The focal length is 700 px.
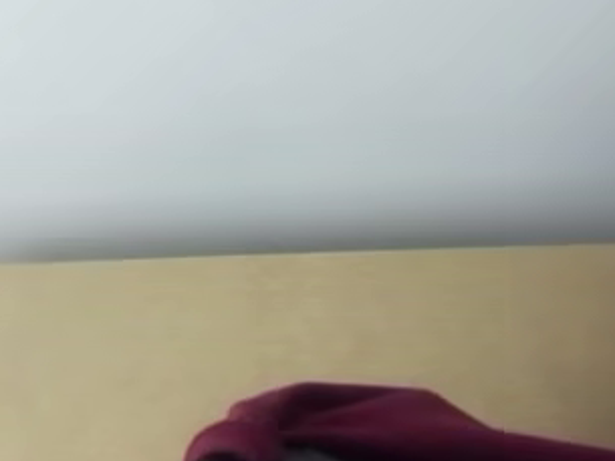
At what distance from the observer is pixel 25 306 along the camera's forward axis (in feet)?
1.16

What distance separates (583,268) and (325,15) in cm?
21.0

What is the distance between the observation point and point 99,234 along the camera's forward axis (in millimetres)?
515

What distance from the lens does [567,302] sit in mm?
326

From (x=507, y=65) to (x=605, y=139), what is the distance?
9.1cm

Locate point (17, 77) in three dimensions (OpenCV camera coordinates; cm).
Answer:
(-19.8, -10.8, 44.2)

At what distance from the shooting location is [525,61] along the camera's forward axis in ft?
1.36

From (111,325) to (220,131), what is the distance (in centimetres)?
17.2

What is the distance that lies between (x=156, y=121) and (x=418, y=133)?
0.17 metres

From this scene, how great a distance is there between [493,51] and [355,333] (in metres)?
0.21

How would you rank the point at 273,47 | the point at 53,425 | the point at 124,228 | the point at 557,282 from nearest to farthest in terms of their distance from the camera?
the point at 53,425 → the point at 557,282 → the point at 273,47 → the point at 124,228

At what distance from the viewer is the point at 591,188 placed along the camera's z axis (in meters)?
0.47

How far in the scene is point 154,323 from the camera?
0.34 meters

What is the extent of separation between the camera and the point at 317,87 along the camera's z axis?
0.44m

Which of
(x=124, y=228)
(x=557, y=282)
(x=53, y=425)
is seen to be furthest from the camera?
(x=124, y=228)

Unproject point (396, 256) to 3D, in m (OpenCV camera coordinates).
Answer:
(0.047, 0.014, 0.364)

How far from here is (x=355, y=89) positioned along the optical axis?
0.44 meters

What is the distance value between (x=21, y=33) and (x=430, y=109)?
0.27 metres

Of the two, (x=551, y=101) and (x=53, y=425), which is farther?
(x=551, y=101)

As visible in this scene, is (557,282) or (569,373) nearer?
(569,373)

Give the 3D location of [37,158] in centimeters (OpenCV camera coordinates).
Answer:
(-19.6, -5.5, 48.0)

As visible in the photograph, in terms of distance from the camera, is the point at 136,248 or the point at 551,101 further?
the point at 136,248

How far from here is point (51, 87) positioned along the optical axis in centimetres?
44.6
